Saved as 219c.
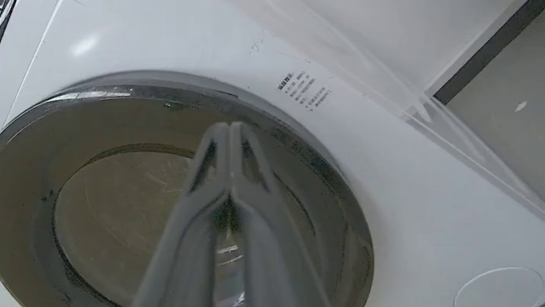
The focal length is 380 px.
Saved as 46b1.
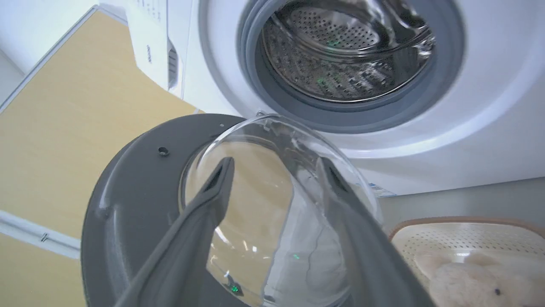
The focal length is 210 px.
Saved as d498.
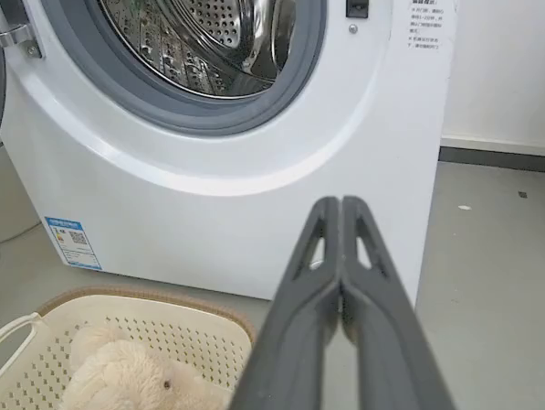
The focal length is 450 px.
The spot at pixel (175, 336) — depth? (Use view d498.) Roughly 62.3 centimetres from the viewpoint.
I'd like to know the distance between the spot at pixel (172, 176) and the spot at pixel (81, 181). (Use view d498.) That's roughly 14.7 centimetres.
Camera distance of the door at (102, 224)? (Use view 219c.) Close to 51.7 centimetres.
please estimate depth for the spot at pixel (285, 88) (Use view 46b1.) It's roughly 48.5 centimetres from the lens.
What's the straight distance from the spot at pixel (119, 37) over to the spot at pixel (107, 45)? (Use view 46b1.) Around 7.0 centimetres.
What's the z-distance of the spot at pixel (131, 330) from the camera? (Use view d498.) Depth: 64.5 centimetres.
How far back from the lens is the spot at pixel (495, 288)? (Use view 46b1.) The depth is 29.5 centimetres.
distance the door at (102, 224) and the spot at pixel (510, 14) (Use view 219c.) About 91.2 centimetres apart.
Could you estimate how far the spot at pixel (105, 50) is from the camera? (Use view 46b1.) Around 100.5 centimetres.
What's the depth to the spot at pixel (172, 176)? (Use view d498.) The depth is 64.0 centimetres.
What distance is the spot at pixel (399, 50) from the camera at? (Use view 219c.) I'd say 88.3 centimetres.
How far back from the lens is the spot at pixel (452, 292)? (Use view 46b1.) 30.4 centimetres.
